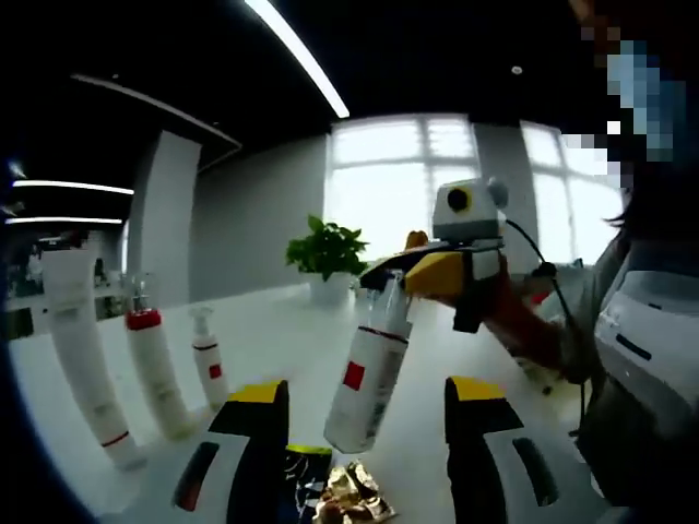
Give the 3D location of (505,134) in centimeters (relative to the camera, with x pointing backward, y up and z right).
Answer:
(-197.2, 166.6, 169.8)

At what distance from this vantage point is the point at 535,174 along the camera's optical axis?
1.917m

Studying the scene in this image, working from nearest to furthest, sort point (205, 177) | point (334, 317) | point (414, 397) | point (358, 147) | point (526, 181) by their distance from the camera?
point (414, 397)
point (334, 317)
point (526, 181)
point (358, 147)
point (205, 177)

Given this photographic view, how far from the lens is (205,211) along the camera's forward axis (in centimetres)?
310.0

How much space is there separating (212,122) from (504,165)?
353.6 cm

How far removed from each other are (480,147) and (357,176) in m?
1.487

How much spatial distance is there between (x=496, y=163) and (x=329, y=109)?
7.066 feet

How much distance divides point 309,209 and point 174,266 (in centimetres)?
184.9

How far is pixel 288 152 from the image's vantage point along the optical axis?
105.43 inches

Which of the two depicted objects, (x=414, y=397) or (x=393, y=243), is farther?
(x=393, y=243)

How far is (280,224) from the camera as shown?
273.8cm

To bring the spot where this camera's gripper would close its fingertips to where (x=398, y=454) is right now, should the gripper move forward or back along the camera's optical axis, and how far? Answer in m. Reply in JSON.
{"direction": "forward", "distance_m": 0.039}

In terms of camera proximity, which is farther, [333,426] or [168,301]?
[168,301]

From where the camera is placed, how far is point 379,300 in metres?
0.133

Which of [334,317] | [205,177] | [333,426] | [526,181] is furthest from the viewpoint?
[205,177]

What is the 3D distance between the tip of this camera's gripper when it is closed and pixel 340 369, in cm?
25.1

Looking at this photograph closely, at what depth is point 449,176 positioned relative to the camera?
2262mm

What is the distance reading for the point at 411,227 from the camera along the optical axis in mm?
2422

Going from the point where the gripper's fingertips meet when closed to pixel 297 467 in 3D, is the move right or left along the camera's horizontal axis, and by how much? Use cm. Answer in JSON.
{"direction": "left", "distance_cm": 5.1}

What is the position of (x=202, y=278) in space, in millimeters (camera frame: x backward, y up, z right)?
(-3166, -53, -2609)

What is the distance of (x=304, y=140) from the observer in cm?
261.4

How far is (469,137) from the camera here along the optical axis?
2146 mm

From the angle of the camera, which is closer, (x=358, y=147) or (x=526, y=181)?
(x=526, y=181)

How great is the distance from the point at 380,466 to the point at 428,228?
242.4 centimetres

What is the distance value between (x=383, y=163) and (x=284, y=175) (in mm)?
1287

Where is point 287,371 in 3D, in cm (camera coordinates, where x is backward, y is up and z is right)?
(-33.7, -15.4, -11.8)

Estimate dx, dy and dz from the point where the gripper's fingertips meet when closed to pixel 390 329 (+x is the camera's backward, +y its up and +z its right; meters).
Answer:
(0.000, 0.021, 0.018)
